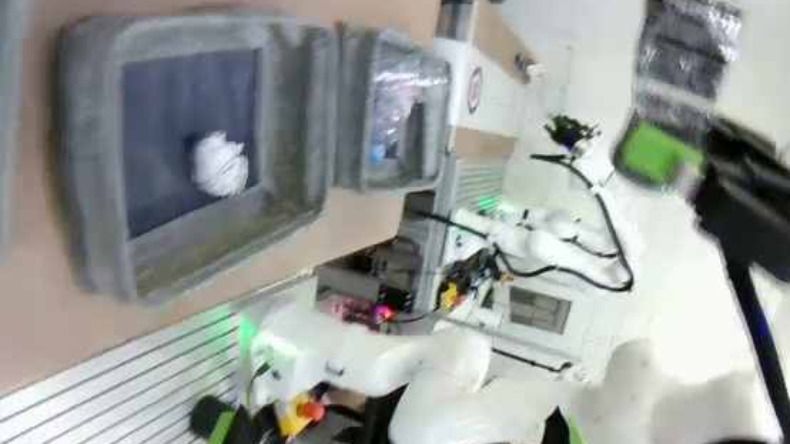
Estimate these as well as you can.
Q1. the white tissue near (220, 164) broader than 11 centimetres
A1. No

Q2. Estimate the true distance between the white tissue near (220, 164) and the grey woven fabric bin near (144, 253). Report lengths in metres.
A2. 0.105 metres

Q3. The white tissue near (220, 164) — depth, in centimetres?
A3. 44.5 centimetres

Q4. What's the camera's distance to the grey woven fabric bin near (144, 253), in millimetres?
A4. 439 millimetres

